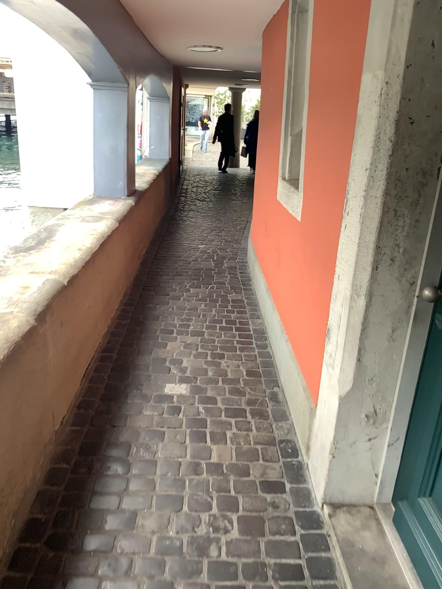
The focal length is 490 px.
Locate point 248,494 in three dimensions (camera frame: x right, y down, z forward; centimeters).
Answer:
(11, 76, 181)

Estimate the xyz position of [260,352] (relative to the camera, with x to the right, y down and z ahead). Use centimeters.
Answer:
(23, 37, 287)

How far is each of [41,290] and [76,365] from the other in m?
0.44

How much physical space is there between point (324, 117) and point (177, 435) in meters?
1.44

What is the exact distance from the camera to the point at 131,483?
1.83m

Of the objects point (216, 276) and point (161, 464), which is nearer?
point (161, 464)

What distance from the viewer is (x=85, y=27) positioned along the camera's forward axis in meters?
2.56

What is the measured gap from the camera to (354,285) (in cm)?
152

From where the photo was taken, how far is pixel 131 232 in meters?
3.80

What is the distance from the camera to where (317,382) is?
6.80 ft

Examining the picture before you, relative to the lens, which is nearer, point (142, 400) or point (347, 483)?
point (347, 483)

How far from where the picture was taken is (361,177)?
144cm

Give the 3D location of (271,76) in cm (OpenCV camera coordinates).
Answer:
(38, -157, 364)

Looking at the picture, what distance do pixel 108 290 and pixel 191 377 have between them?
78cm

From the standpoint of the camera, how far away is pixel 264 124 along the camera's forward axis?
392cm

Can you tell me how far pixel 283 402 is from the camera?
90.2 inches

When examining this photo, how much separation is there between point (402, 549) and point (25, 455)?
1.24 m

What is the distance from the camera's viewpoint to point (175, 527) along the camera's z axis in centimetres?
166

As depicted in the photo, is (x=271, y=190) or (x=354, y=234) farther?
(x=271, y=190)

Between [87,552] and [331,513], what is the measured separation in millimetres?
826

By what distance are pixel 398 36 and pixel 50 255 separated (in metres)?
1.78

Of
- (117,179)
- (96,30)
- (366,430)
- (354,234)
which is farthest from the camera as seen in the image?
(117,179)

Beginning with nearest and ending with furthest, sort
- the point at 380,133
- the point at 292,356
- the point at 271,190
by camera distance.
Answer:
the point at 380,133 → the point at 292,356 → the point at 271,190
